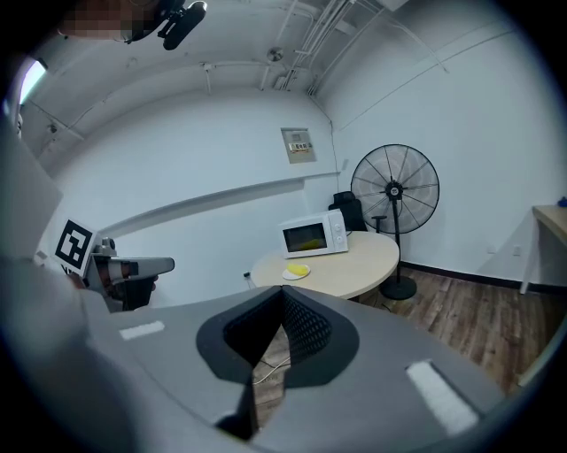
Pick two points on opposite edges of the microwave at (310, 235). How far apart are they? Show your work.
True size ≈ 42.2 cm
Edges: (281, 242), (344, 229)
Size in pixels = √((344 − 281)² + (242 − 229)²) = 64 px
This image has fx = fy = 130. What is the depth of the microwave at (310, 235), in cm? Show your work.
Distance from the camera = focal length × true size / size in pixels = 130 × 42.2 / 64 = 85.7 cm
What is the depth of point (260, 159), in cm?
155.0
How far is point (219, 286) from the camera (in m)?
1.52
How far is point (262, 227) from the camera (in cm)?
171.6
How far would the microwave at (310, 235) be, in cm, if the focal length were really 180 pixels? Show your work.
Distance from the camera = focal length × true size / size in pixels = 180 × 42.2 / 64 = 118.7 cm
